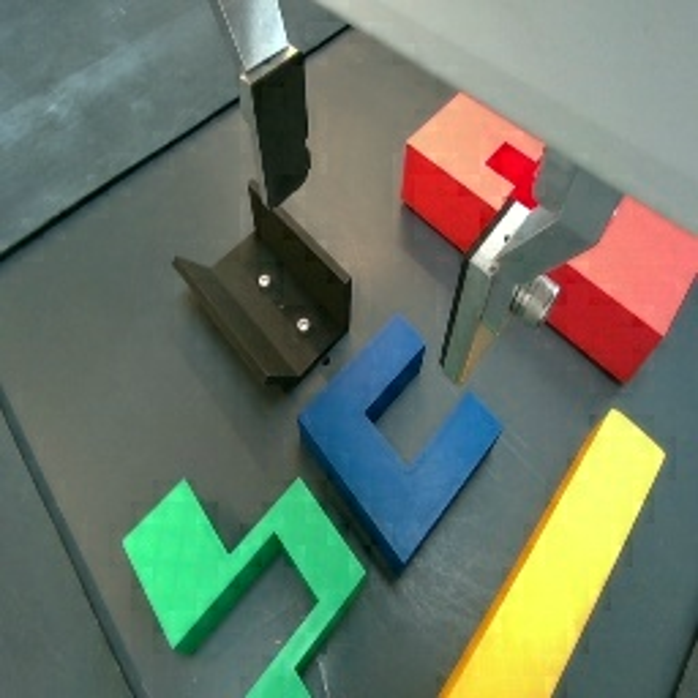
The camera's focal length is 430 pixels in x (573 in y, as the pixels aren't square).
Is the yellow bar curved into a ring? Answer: No, it is straight.
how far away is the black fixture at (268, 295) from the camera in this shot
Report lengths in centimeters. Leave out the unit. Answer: 36.4
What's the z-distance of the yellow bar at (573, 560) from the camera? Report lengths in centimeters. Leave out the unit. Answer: 24.2
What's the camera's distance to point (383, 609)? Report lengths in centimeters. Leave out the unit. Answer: 26.6
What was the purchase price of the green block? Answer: The price of the green block cannot be determined from the photo.
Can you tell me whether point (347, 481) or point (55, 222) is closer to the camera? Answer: point (347, 481)
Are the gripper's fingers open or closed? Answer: They are open.
